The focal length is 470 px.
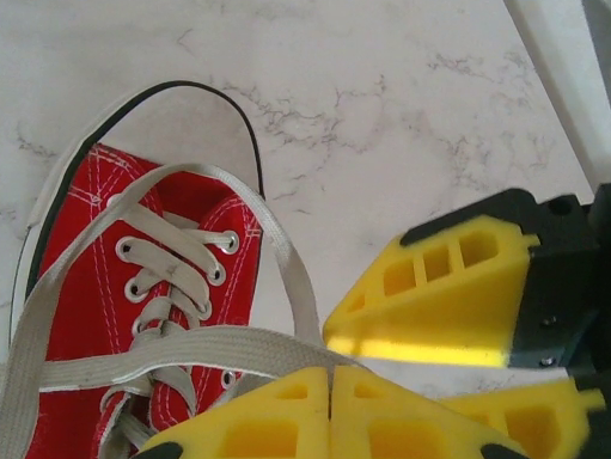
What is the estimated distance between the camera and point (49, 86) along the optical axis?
213 millimetres

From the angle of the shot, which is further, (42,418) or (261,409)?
(42,418)

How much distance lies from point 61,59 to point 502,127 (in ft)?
1.208

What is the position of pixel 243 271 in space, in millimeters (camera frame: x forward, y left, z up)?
(199, 26, -18)

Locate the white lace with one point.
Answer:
(219, 348)

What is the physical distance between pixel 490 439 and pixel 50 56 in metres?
0.235

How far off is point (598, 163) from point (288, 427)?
0.613m

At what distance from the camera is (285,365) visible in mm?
104

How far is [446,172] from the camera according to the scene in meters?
0.363

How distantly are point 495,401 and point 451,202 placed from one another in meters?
0.275

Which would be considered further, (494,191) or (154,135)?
(494,191)

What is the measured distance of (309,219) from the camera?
0.273 m

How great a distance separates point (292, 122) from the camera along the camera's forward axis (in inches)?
11.35

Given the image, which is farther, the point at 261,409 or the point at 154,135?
the point at 154,135

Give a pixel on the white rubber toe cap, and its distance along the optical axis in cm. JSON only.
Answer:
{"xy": [183, 124], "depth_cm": 19.4}

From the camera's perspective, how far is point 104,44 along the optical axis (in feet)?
0.769

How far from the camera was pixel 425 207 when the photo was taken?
33.6 cm

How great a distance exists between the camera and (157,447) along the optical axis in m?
0.064

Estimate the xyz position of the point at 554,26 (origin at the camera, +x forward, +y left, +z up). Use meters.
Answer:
(0.547, -0.294, 0.240)
